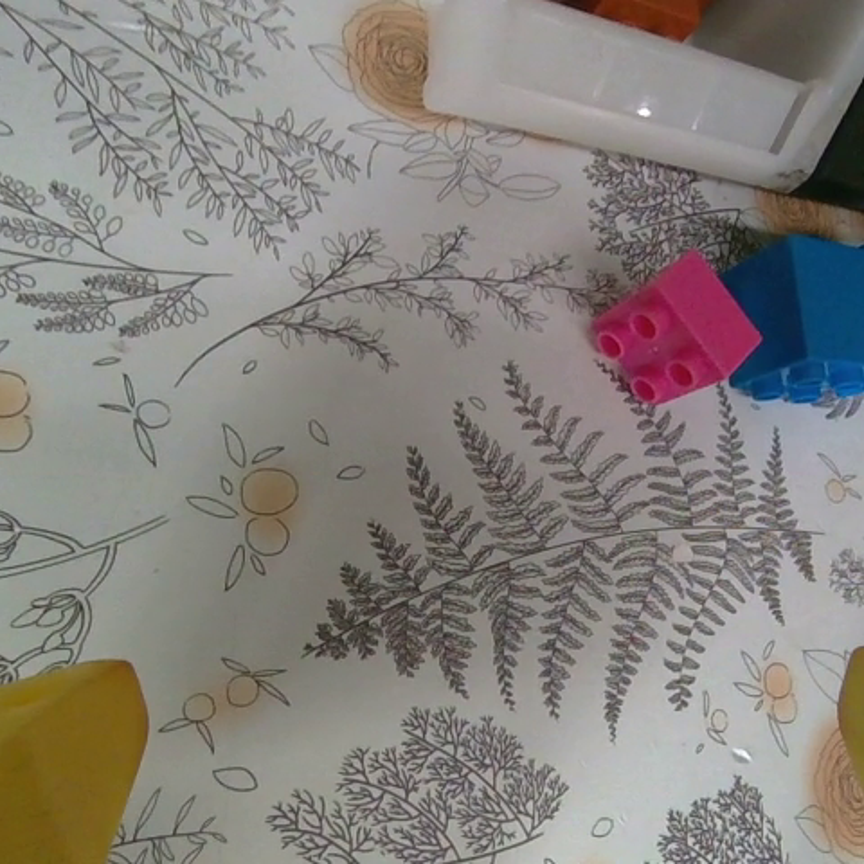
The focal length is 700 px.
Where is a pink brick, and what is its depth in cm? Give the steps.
Position in the image: (675, 328)
Endpoints: (625, 376), (733, 297)
Size in pixels = √((733 − 625)² + (376 − 297)²) = 134 px
Physical size ≈ 3.6 cm
Depth = focal length × physical size ÷ size in pixels = 700 × 3.6 ÷ 134 = 18.8 cm
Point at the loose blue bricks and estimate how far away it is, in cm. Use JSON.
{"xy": [841, 321], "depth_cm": 20.3}
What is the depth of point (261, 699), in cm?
15.1
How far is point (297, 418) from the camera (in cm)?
16.7
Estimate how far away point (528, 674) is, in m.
0.176
